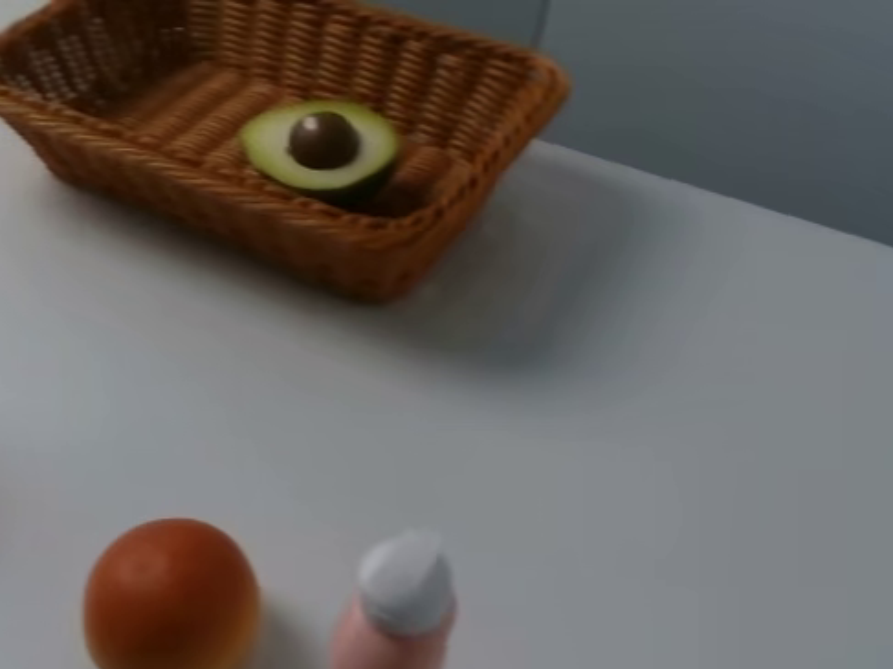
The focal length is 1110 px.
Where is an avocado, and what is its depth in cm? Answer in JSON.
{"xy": [332, 151], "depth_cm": 55.3}
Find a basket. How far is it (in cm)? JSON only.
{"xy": [132, 96], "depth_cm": 66.9}
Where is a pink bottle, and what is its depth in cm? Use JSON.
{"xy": [395, 627], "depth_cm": 32.0}
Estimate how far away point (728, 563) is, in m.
0.461
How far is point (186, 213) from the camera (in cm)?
57.1
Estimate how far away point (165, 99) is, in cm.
66.5
